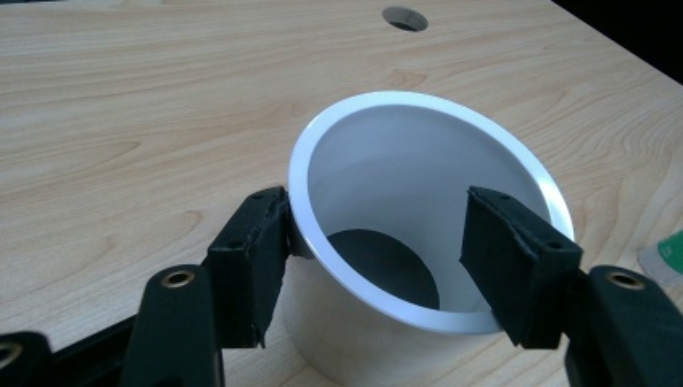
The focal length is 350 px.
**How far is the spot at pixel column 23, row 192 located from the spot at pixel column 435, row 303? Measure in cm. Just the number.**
21.8

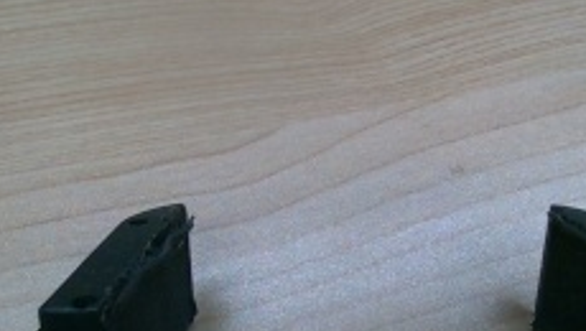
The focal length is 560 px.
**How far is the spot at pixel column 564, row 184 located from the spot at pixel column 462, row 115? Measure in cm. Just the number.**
2.8

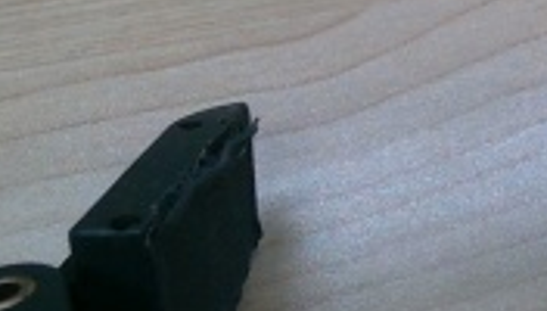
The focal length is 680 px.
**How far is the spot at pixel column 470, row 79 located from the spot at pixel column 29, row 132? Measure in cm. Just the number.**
7.9

